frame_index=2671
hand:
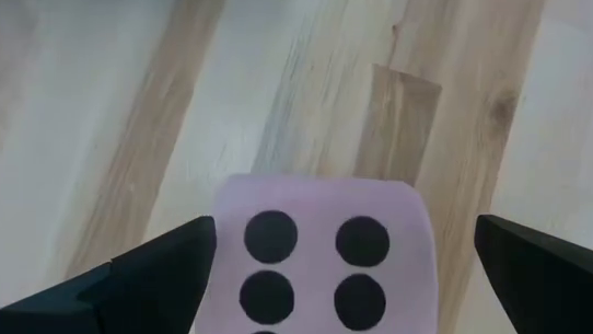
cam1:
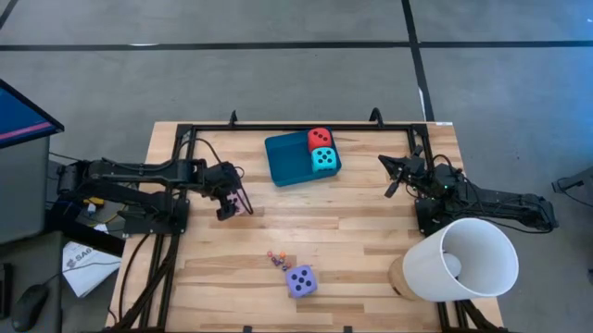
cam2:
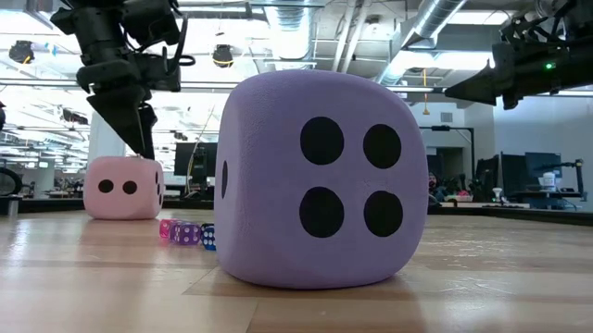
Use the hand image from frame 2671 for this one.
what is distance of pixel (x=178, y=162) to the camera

~195 mm

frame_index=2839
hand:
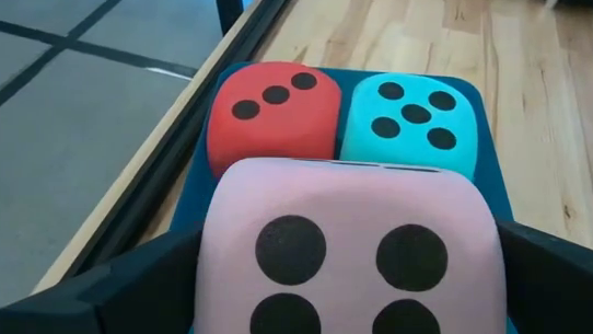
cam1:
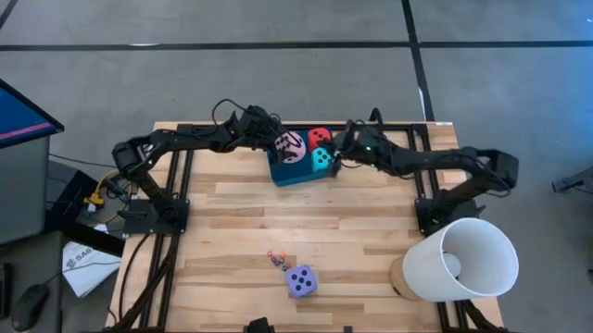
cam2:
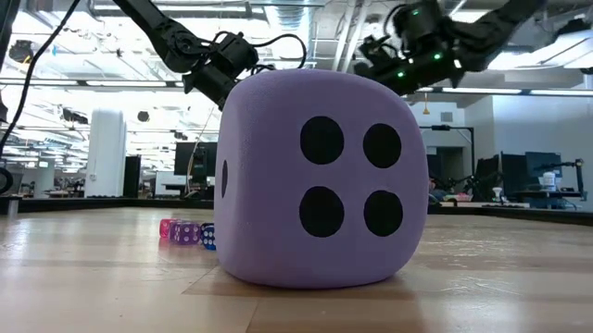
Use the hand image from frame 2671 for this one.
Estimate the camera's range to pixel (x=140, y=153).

~196 mm

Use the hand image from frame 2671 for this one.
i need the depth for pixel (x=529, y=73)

~193 mm

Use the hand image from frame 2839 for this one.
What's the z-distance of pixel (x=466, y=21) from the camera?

~405 mm

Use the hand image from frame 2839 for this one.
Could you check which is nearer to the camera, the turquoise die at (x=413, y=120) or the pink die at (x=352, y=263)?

the pink die

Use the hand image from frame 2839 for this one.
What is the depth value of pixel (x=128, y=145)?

~1411 mm

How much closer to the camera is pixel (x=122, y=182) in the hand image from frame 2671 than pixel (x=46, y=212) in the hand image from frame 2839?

1063 mm

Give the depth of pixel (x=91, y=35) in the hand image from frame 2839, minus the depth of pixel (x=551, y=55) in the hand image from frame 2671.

1633 mm

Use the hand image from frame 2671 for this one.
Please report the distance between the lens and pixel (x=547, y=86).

~192 mm

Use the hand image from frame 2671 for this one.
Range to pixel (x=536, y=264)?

~79 mm

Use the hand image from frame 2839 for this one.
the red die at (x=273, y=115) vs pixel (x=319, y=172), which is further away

the red die at (x=273, y=115)

